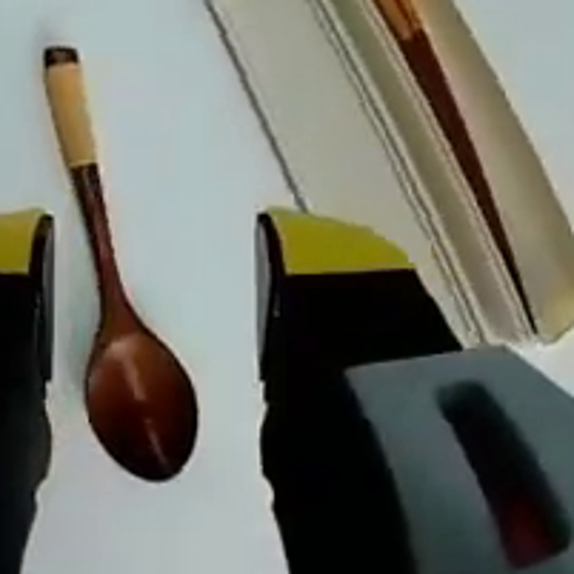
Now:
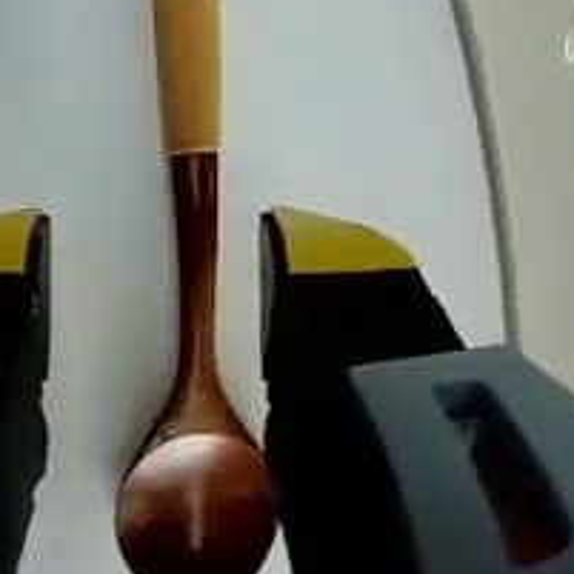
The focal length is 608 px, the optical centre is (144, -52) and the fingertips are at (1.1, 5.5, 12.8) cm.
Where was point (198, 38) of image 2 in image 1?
[76, 104]
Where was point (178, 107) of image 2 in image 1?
[70, 145]
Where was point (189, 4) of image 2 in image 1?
[69, 83]
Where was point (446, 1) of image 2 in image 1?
[232, 67]
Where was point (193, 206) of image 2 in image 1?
[89, 200]
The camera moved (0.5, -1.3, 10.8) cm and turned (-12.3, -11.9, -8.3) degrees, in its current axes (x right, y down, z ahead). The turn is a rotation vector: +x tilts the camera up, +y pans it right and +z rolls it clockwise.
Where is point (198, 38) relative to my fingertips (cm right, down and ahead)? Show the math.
Same point in image 1: (76, 104)
Lens distortion: small
Without the rotation = (76, 104) rotated by (12.3, 11.9, 8.3) degrees = (191, -32)
Parallax in y = -32 - 38 = -70 px
Pixels from centre = -32 - (-52) = 20 px
Depth = (focal length * move down - pixels from centre * move ahead) / parallax = (608 * (-1.3) - 20 * 10.8) / (-70) = (-790.4 - 216) / (-70) = -1006.4 / (-70) = 14.4 cm
Right of the camera = (x - centre x) * depth / focal length = (198 - 144) * 14.4 / 608 = 1.3 cm
Down from the camera = (y - centre y) * depth / focal length = (38 - (-52)) * 14.4 / 608 = 2.1 cm
Offset = (right, down, depth) - fingertips = (1.3, 2.1, 14.4) - (1.1, 5.5, 12.8) = (0.2, -3.4, 1.6) cm
Is that point where the fingertips would close? no
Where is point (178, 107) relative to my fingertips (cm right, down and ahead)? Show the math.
Same point in image 1: (70, 145)
Lens distortion: too large to triangulate
Depth: about 14.3 cm
Right of the camera = (x - centre x) * depth / focal length = (178 - 144) * 14.3 / 608 = 0.8 cm
Down from the camera = (y - centre y) * depth / focal length = (107 - (-52)) * 14.3 / 608 = 3.7 cm
Offset = (right, down, depth) - fingertips = (0.8, 3.7, 14.3) - (1.1, 5.5, 12.8) = (-0.3, -1.8, 1.5) cm
Is that point where the fingertips would close? no
